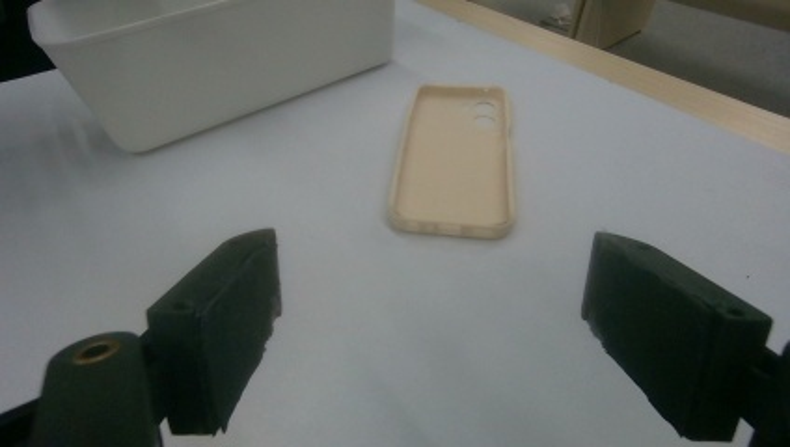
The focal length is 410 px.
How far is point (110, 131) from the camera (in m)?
0.301
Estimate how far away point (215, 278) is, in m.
0.073
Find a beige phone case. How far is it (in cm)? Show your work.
Location: (451, 192)
Edge pixels: (397, 162), (511, 162)
Size in pixels = 511 - 397 = 114 px
Physical size ≈ 8.4 cm
Depth = focal length × physical size / size in pixels = 410 × 8.4 / 114 = 30.2 cm
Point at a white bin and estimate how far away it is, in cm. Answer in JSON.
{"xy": [174, 66], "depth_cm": 29.3}
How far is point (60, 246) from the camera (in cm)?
26.2
